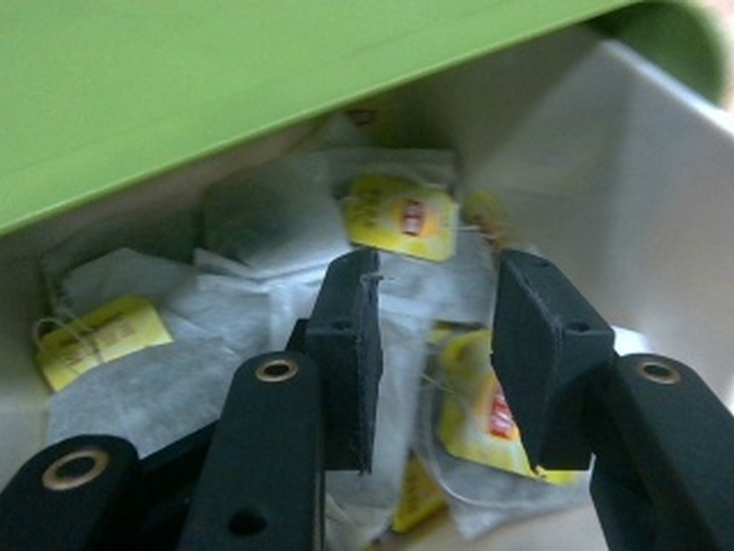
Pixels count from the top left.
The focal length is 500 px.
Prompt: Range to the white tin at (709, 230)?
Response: 8.4 cm

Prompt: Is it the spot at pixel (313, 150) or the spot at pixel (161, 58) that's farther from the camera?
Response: the spot at pixel (313, 150)

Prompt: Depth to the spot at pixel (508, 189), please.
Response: 13.7 cm

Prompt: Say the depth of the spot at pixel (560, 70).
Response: 10.0 cm

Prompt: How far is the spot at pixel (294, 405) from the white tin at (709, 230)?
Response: 7.6 cm

